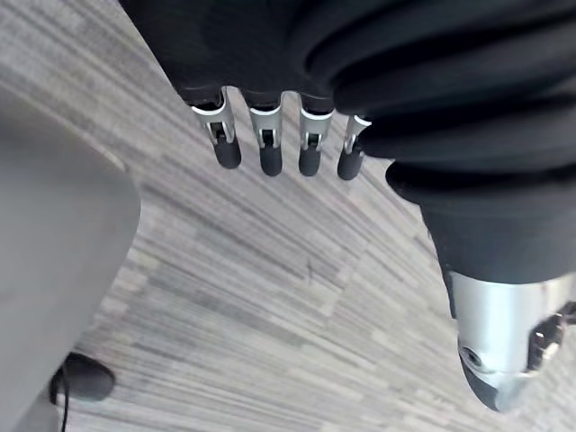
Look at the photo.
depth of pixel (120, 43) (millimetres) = 455
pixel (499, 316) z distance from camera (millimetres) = 104
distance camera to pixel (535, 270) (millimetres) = 87
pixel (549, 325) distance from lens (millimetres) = 113
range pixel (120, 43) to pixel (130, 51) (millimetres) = 18
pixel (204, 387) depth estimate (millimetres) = 709
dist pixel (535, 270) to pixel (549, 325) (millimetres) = 47
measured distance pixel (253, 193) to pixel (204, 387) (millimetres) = 521
